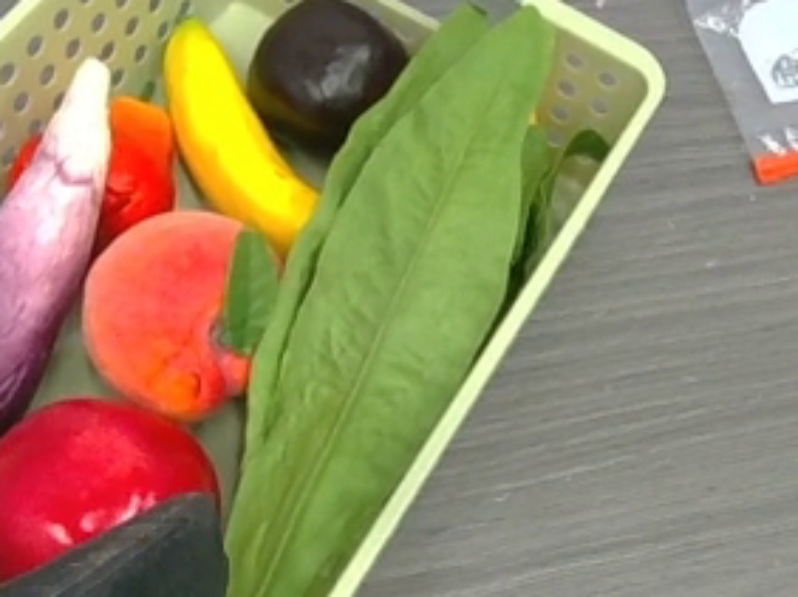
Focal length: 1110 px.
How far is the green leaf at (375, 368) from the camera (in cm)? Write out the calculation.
Real span ≈ 6.2 cm
Opposite edges: (287, 336), (455, 397)
Apparent span = √((455 - 287)² + (397 - 336)²) = 179 px
Distance from the camera = focal length · real span / apparent span = 1110 · 6.2 / 179 = 38.4 cm
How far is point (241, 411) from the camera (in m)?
0.414
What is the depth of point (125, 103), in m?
0.425
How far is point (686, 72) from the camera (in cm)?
52.1
